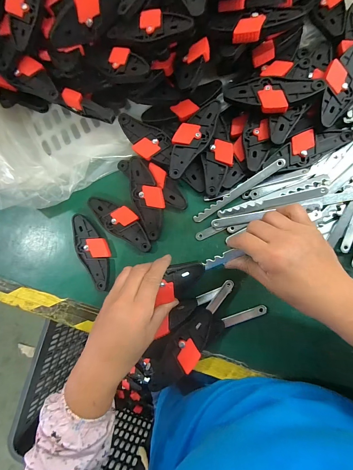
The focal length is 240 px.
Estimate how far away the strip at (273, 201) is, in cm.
33.4
